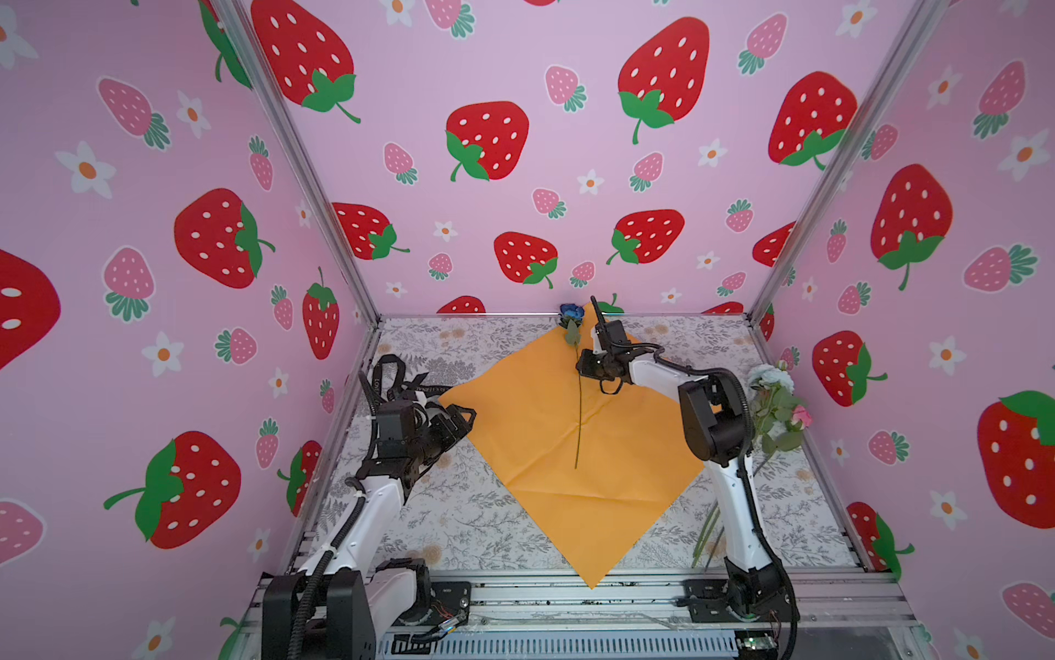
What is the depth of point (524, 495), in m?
0.894
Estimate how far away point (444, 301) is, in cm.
123.8
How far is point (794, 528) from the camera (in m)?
0.843
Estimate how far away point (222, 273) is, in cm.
69.3
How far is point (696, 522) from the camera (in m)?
0.854
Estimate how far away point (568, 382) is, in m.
1.087
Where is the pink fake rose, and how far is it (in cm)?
(800, 418), 96.1 cm
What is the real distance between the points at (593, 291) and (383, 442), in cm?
77.0
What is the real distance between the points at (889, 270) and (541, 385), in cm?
78.1
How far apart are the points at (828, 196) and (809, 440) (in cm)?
60.0
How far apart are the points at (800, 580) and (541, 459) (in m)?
0.570
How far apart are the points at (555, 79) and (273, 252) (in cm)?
67.3
